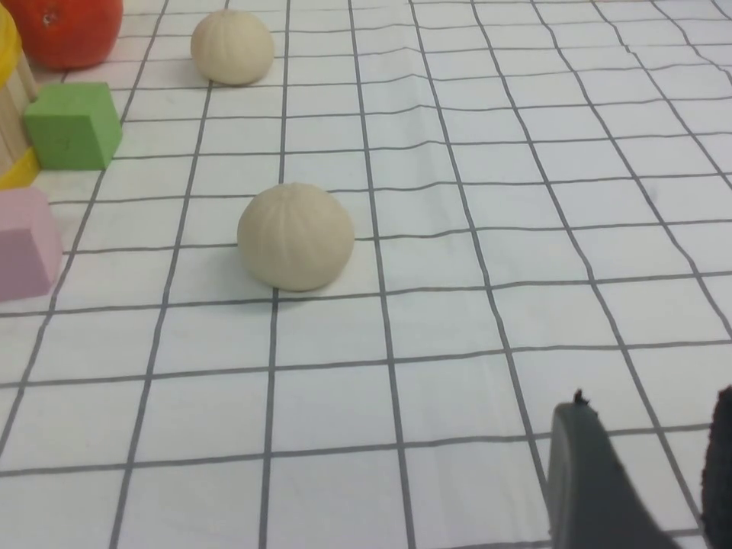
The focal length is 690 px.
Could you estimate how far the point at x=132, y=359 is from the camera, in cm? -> 28.1 cm
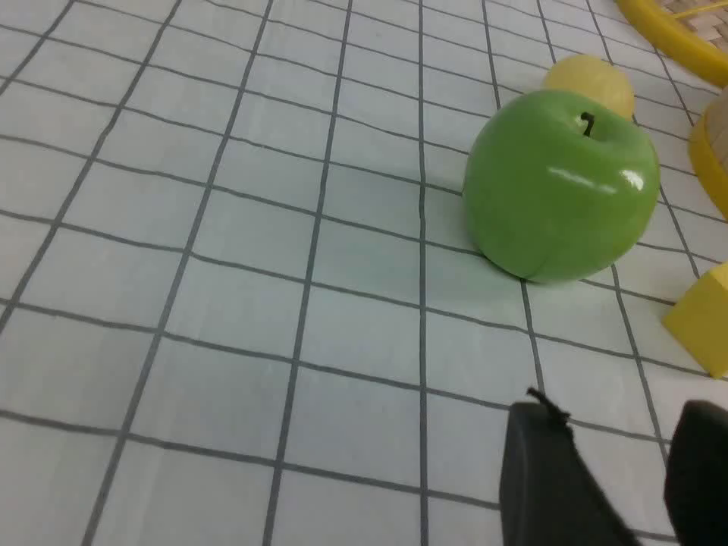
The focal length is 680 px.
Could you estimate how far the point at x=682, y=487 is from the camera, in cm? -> 10.9 cm
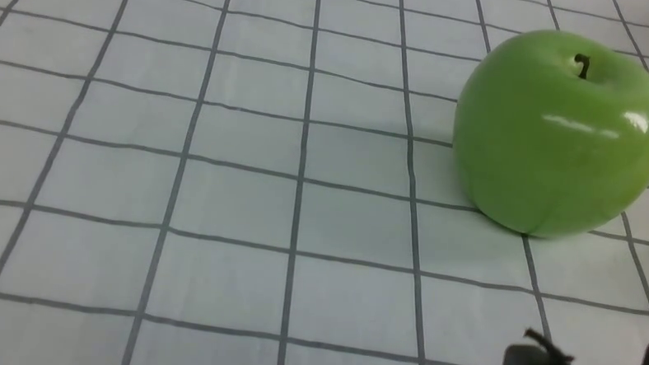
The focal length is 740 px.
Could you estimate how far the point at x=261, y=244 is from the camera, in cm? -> 27.5 cm
